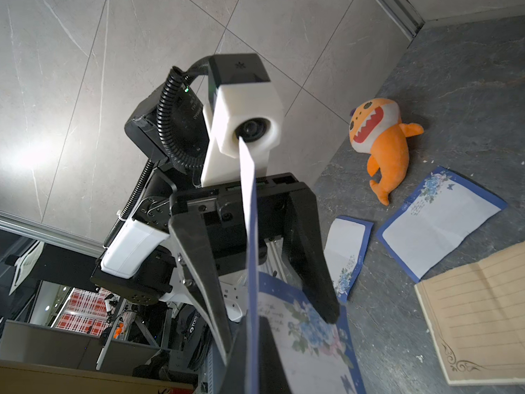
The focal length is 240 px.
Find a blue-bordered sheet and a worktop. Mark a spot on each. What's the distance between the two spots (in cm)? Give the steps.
Blue-bordered sheet: pixel (437, 217), depth: about 40.9 cm
Worktop: pixel (518, 107), depth: about 37.0 cm
Difference across the image: about 19.0 cm
Depth difference = 40.9 - 37.0 = 3.9 cm
Total distance = sqrt(difference across the image^2 + depth difference^2) = sqrt(19.0^2 + 3.9^2) = 19.4 cm
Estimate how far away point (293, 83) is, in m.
0.678
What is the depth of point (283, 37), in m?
0.623
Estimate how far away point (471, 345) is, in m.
0.317
